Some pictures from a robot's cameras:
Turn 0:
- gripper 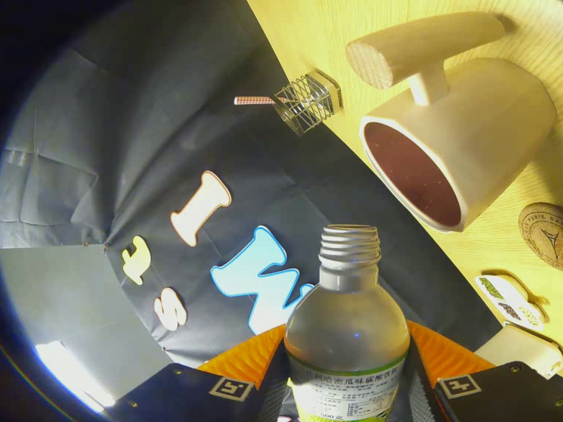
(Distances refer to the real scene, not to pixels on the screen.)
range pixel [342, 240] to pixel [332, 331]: 45 millimeters
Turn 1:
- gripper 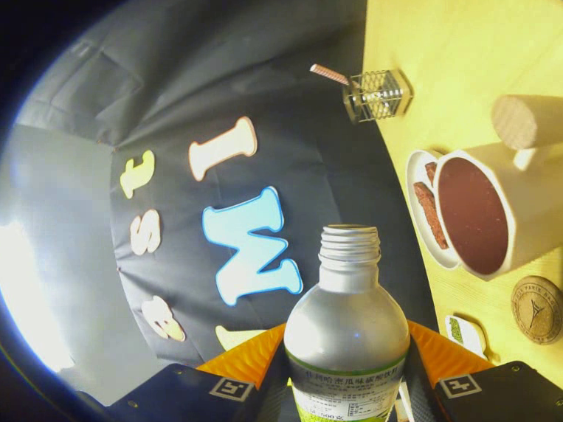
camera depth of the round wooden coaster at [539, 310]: 104 millimeters
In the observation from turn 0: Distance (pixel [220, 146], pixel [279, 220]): 382 millimeters
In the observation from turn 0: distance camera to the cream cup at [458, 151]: 70 millimeters
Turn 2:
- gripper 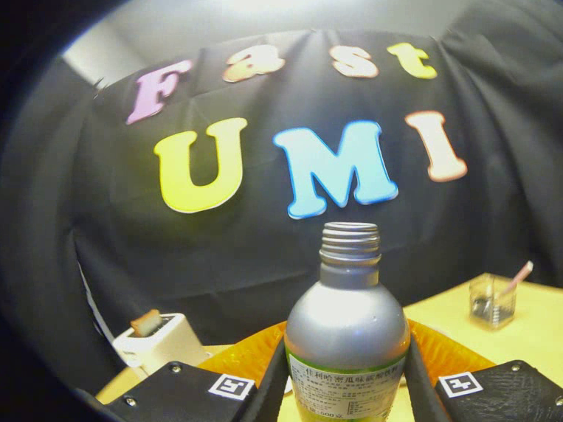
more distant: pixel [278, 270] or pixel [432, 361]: pixel [278, 270]
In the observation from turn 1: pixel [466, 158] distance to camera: 83 millimeters
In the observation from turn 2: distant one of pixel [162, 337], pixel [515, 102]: pixel [515, 102]
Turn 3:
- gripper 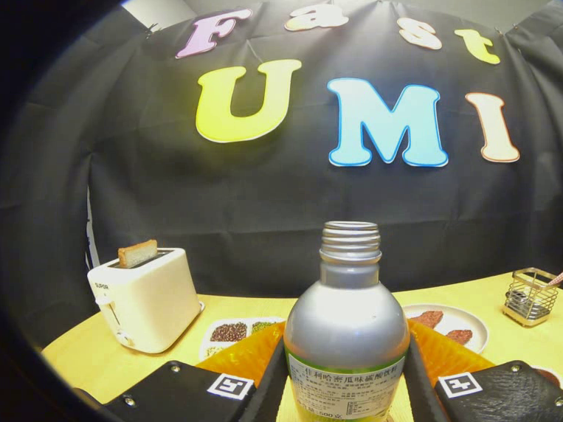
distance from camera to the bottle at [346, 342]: 82 millimeters
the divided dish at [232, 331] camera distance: 386 millimeters
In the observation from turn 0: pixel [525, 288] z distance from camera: 187 millimeters
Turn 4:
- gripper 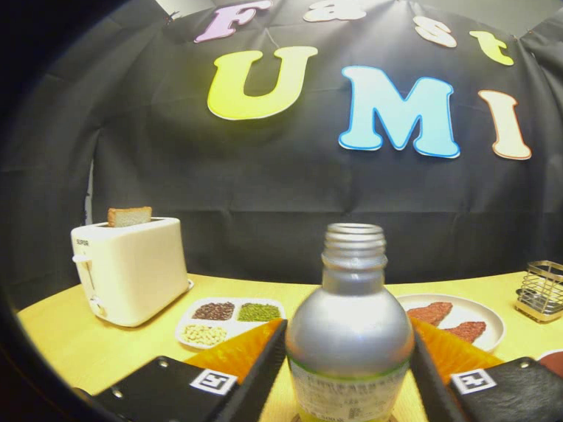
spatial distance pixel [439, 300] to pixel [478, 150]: 488 millimeters
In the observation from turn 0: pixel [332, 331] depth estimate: 88 millimeters
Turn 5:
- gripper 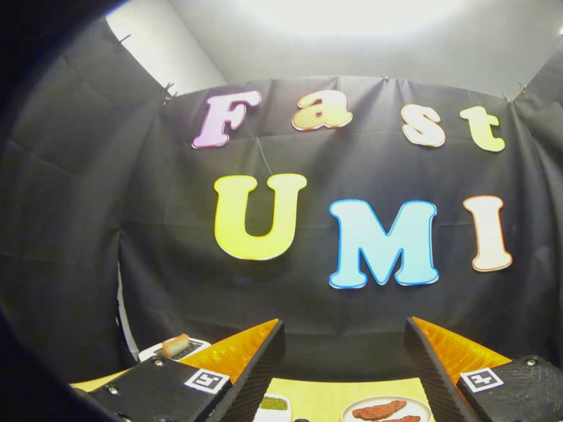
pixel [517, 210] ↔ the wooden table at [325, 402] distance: 964 millimeters
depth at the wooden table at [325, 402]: 427 millimeters
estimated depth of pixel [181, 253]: 774 millimeters
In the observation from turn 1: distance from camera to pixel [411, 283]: 541 millimeters
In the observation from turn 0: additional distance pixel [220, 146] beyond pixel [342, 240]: 709 millimeters
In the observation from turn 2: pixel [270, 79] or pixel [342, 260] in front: pixel [342, 260]
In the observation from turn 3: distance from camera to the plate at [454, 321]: 295 millimeters
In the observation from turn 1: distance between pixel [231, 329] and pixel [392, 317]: 765 millimeters
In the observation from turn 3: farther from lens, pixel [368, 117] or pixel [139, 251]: pixel [368, 117]
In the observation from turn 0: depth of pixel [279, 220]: 686 millimeters
